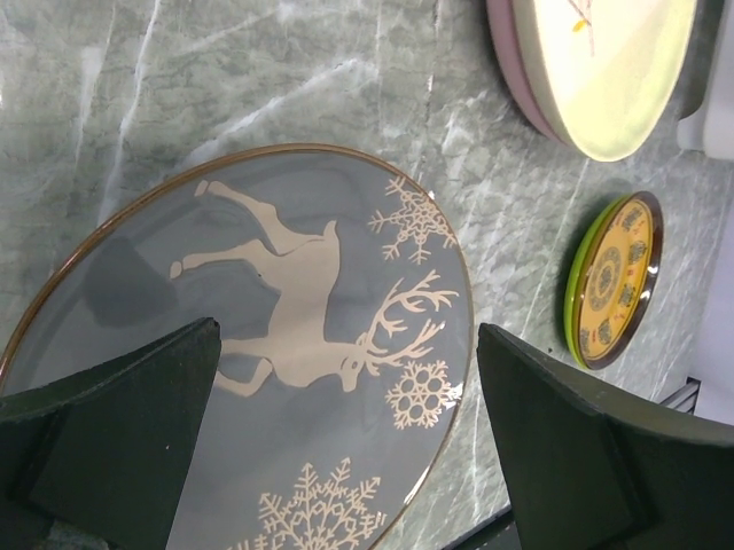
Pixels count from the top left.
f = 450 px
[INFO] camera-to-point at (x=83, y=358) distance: 136 mm
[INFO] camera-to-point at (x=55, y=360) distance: 130 mm
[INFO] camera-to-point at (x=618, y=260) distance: 385 mm
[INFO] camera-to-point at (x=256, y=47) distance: 166 mm
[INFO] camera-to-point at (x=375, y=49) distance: 198 mm
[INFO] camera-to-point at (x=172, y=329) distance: 159 mm
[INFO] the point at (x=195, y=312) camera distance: 165 mm
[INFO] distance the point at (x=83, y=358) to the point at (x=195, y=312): 39 mm
